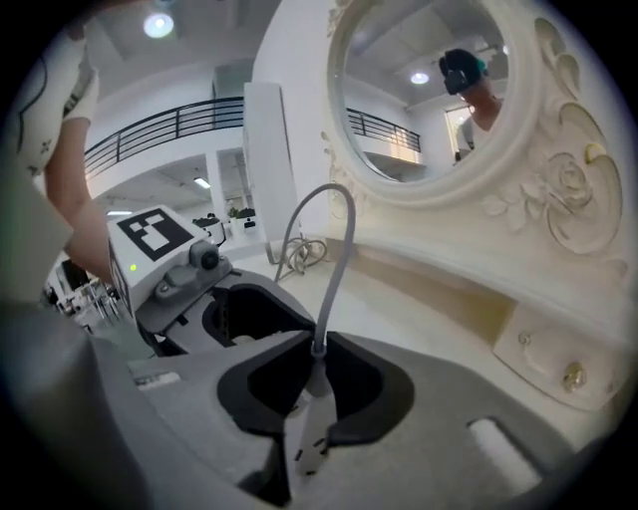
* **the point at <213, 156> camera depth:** 87.2 in
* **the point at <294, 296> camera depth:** 11.3 in
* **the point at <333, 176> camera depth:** 18.7 in
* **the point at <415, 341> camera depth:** 5.9 in
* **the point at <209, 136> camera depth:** 82.1 in
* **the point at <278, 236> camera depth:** 39.1 in
